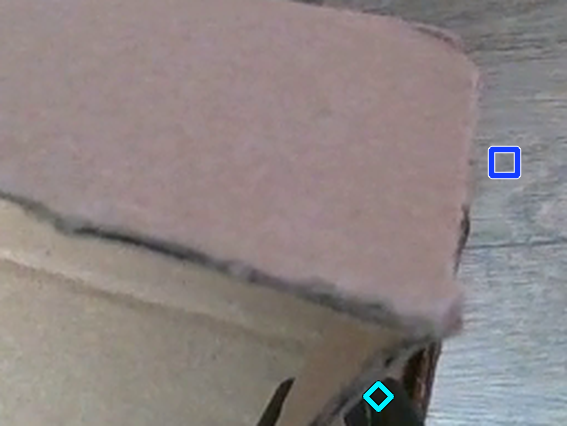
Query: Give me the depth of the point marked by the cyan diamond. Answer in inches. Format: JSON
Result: {"answer_in": 3.4}
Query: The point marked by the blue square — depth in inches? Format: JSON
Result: {"answer_in": 10.9}
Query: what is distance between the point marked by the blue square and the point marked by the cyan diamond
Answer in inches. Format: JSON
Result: {"answer_in": 8.0}
